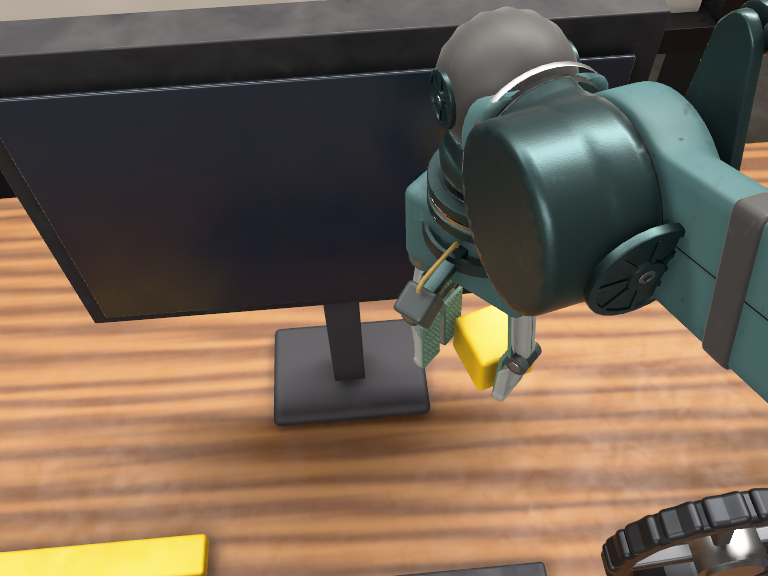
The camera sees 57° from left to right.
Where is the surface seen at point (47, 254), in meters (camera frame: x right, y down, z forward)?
(-0.568, -0.057, 1.182)

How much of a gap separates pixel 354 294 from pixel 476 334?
192mm

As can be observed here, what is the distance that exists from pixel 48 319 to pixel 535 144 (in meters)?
0.997

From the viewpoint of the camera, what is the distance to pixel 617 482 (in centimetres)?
92.2

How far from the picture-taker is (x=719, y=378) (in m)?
1.013

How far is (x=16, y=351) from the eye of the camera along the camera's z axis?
3.496ft

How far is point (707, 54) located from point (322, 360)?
0.763 meters

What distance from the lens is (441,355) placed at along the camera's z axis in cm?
104.6

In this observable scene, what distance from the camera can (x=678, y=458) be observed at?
941 mm

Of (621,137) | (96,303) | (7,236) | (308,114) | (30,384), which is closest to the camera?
(621,137)

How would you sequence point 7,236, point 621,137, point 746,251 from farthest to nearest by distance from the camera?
point 7,236
point 621,137
point 746,251

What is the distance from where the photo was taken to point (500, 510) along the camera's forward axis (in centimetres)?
90.3

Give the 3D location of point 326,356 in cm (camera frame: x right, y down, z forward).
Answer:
(-8.4, 10.1, 102.8)

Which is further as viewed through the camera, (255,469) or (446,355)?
(446,355)

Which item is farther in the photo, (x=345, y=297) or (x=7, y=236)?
(x=7, y=236)

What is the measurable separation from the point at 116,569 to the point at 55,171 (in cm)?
49.8

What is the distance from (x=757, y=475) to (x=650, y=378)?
0.182 meters

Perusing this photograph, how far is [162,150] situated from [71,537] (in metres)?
0.562

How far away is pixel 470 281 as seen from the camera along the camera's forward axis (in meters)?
0.514

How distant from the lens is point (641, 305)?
34.7cm

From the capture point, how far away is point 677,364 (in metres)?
1.028

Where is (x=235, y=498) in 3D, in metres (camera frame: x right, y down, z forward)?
(-0.195, 0.277, 0.920)

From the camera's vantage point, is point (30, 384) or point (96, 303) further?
point (30, 384)
